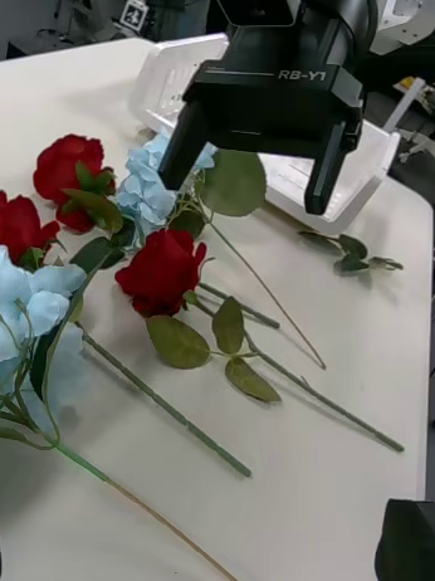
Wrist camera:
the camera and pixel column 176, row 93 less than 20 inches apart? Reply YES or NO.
NO
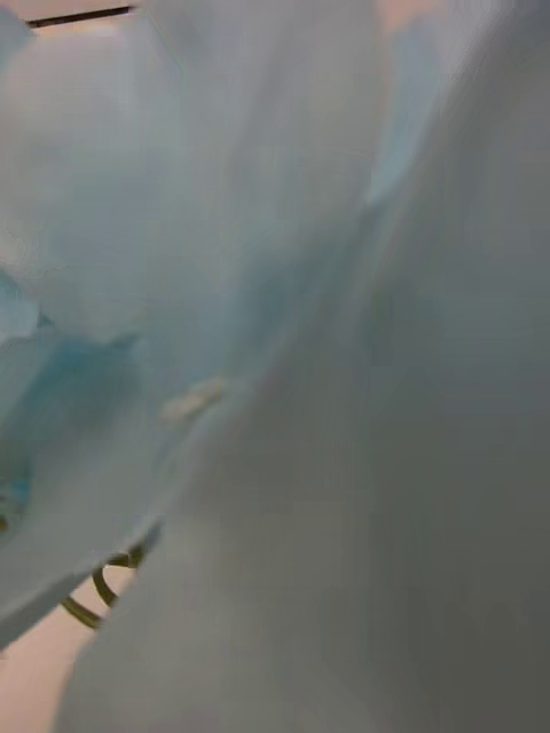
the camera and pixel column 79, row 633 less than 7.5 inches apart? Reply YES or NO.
NO
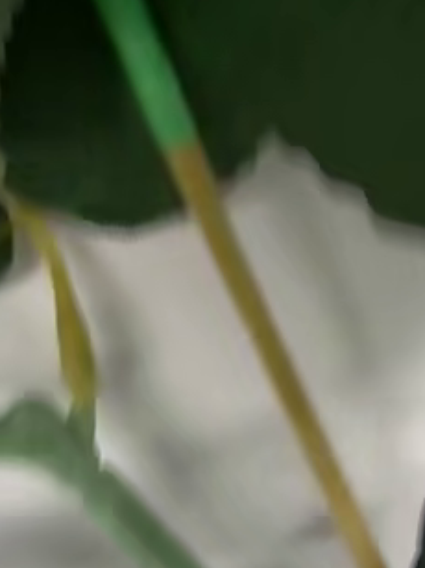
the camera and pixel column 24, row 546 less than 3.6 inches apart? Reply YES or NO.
NO
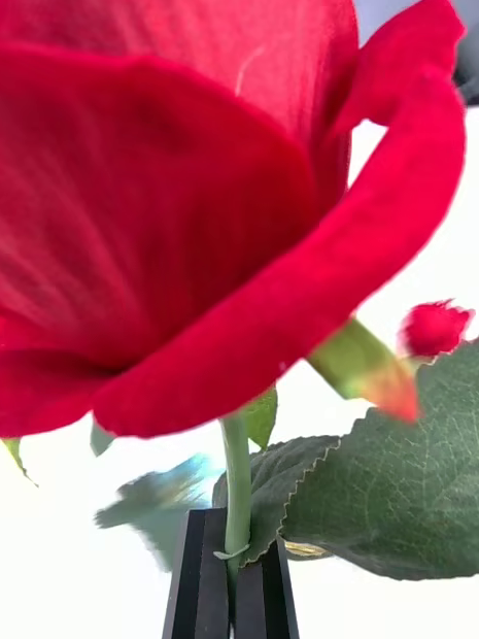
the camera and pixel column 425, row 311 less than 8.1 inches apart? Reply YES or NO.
NO
